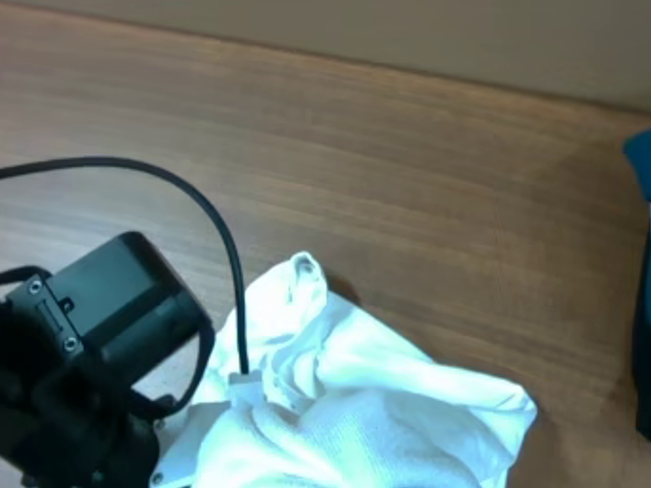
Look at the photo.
Would point <169, 318> be more than 0.45 meters from the camera in this shot? Reply YES or NO.
=> NO
For this image, determine the depth of point <577, 188>. Give it in meters.
=> 0.507 meters
Distance from point <103, 405> to point <405, 327>? Give it in meters.
=> 0.253 meters
What distance separates point <405, 86> from the camera? Give it in meters.
=> 0.583 meters
Checking: how far is point <103, 405> from my camera right now? Give it in meters.
=> 0.300 meters
